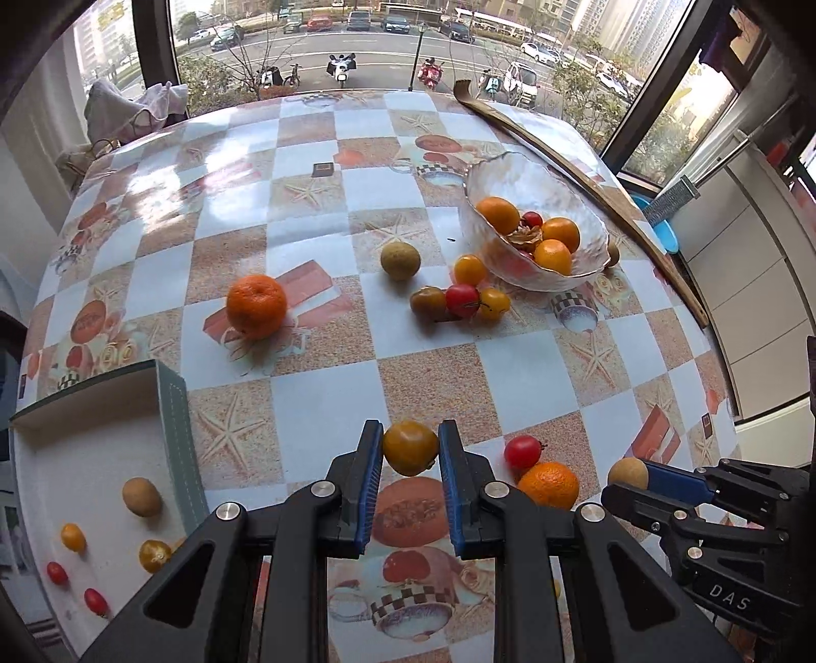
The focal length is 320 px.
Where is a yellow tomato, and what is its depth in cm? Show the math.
Pixel: (494, 300)
Edges: (493, 321), (496, 288)
Size in the image = √((496 − 493)² + (321 − 288)²) = 33 px
Actual size ≈ 2.2 cm
Distance = focal length × actual size / size in the image = 320 × 2.2 / 33 = 21.3 cm
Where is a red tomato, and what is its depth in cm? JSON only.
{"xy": [523, 452], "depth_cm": 16.6}
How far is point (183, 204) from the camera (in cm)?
21.7
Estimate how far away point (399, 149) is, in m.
0.281
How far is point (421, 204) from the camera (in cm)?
25.0
